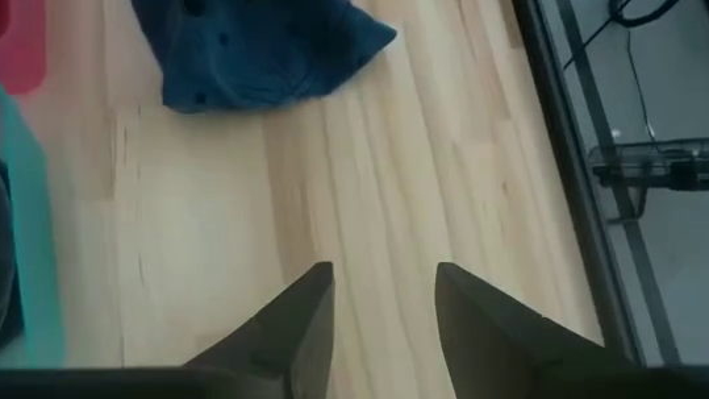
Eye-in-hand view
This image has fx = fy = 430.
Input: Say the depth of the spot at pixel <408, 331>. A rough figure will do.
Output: About 337 millimeters.
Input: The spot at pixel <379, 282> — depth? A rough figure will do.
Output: It's about 340 millimeters away.
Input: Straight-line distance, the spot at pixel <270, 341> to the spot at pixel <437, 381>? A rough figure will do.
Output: I'd say 306 millimeters.
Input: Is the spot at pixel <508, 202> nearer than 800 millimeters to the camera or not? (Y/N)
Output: Y.
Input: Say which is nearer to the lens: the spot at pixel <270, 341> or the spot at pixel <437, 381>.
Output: The spot at pixel <270, 341> sits closer.
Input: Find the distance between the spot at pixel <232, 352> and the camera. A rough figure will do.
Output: Roughly 60 millimeters from the viewpoint.
